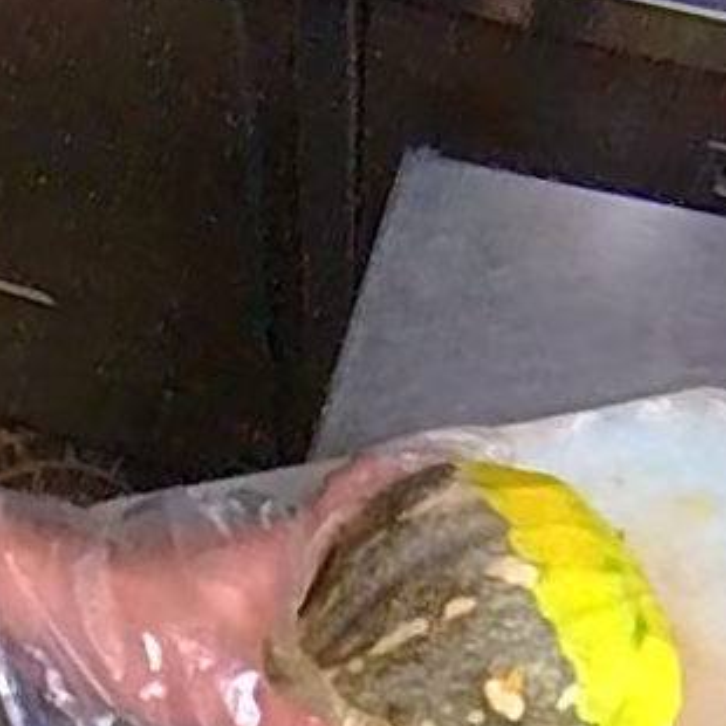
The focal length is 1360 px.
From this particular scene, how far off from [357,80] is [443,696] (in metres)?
0.46

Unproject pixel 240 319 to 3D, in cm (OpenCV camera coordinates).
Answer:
(-8.4, -3.0, 92.5)

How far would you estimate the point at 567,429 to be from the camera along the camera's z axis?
51.2 centimetres

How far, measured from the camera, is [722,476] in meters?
0.50

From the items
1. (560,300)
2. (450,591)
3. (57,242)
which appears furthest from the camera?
(57,242)

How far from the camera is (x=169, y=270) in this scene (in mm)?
917

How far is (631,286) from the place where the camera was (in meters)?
0.57

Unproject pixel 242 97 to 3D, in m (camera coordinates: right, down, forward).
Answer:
(-0.071, -0.158, 0.795)

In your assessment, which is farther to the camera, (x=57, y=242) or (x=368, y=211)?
(x=57, y=242)

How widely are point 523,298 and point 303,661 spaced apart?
0.23 metres

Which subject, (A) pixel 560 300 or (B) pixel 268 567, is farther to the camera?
(A) pixel 560 300

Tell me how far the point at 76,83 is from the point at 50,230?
0.13 metres

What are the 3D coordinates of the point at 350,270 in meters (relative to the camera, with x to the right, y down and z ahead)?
(-0.008, -0.059, 0.865)

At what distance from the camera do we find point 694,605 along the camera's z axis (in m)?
0.48

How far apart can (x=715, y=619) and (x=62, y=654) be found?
8.94 inches

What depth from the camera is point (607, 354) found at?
0.56 m

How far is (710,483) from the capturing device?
0.50 m

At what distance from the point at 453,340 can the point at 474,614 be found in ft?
0.71

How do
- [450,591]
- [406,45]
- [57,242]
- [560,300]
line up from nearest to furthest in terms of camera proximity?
1. [450,591]
2. [560,300]
3. [406,45]
4. [57,242]

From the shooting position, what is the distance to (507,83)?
741 mm

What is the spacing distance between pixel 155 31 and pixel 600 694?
520mm

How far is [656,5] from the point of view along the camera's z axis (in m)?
0.64

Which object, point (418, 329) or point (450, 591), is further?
point (418, 329)
